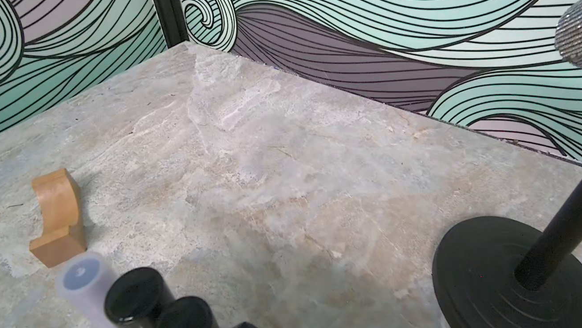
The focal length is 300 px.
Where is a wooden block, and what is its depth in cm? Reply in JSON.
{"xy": [61, 243], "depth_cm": 20.1}
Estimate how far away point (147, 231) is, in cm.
22.6
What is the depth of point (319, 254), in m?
0.217
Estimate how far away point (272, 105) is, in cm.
32.1
